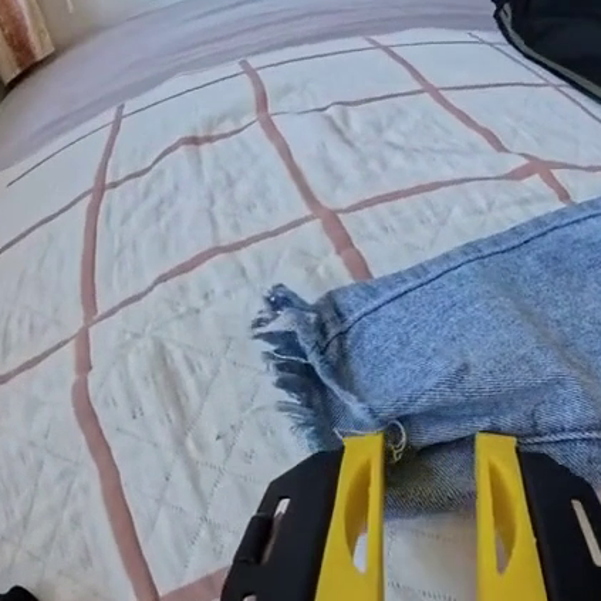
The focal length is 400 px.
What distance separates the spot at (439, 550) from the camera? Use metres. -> 0.143 m
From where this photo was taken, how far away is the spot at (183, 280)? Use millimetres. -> 279 mm
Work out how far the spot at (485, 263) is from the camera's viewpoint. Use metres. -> 0.238 m
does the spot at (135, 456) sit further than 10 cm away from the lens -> yes
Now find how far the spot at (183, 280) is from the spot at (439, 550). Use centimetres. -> 23.1 cm
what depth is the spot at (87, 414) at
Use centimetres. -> 22.7 cm
